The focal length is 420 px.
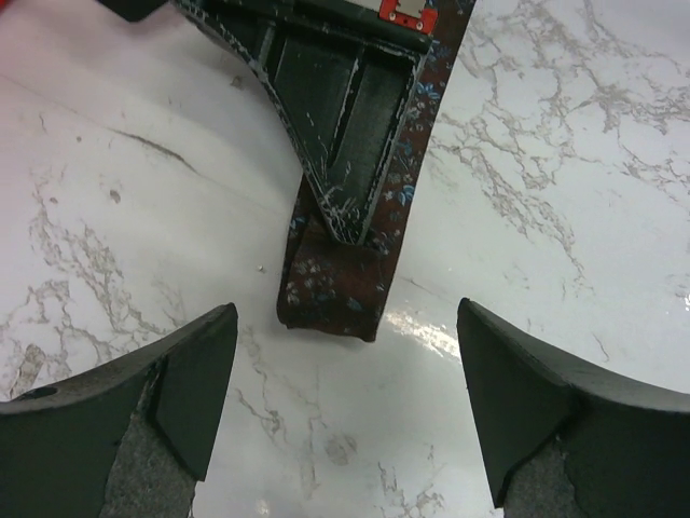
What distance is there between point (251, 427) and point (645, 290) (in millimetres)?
196

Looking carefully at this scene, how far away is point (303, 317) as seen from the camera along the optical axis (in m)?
0.169

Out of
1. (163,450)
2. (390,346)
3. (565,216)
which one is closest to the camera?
(163,450)

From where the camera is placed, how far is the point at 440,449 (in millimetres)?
178

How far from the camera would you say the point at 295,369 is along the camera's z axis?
0.603 ft

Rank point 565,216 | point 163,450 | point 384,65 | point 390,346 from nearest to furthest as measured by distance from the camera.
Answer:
point 163,450 → point 384,65 → point 390,346 → point 565,216

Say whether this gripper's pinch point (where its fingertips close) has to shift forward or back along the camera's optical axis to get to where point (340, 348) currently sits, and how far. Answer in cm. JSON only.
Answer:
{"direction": "forward", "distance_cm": 3.8}

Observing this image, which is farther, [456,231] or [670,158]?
[670,158]

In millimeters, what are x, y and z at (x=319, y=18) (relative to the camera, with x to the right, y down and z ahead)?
(-12, -89, 155)

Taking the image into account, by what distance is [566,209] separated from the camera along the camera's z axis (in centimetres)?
21.6

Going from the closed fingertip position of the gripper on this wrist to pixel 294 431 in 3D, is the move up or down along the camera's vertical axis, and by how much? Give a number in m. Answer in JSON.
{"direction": "down", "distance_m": 0.052}

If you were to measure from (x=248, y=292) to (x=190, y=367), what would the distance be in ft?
0.288

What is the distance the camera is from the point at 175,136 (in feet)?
0.696

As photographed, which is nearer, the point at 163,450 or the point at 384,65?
the point at 163,450

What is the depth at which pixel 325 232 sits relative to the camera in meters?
0.183

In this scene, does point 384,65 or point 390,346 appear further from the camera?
point 390,346

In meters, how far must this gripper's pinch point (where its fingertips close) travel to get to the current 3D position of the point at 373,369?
0.048

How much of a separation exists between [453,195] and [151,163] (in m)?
0.150

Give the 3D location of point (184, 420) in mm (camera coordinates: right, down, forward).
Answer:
(-40, 39, 102)

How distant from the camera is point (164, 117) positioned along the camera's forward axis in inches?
8.45

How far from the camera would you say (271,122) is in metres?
0.218

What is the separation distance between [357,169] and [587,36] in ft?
0.600

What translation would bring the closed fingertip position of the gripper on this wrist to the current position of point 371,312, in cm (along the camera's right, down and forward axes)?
(1.0, 0.2, 1.9)

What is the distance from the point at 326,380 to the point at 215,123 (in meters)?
0.139

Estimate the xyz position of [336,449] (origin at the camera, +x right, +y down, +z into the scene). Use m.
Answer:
(-0.006, 0.078, 0.175)

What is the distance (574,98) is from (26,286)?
0.293 meters

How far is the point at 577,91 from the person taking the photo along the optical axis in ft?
0.781
